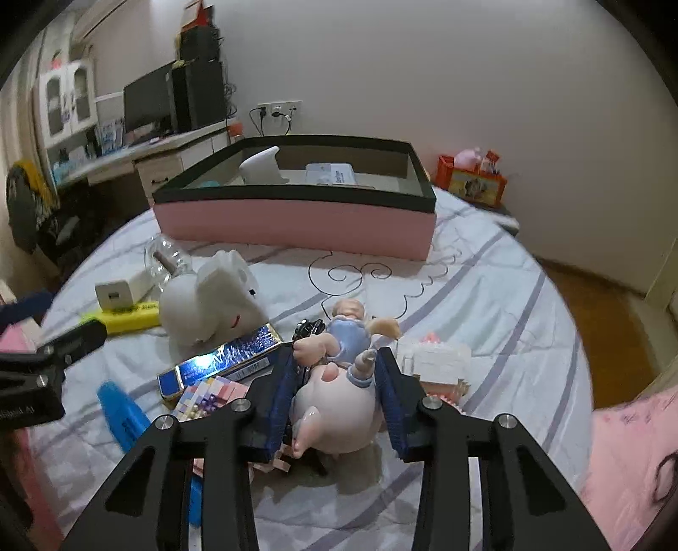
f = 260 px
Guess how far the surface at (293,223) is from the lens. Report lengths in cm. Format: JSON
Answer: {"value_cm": 21.0}
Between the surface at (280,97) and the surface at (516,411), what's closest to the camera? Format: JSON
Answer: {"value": "surface at (516,411)"}
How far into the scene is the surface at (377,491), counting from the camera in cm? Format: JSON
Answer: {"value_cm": 9.1}
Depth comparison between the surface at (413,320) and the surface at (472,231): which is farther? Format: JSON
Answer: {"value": "surface at (472,231)"}
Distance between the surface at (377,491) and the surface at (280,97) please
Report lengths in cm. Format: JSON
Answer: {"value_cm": 147.9}
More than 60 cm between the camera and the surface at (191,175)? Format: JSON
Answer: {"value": false}
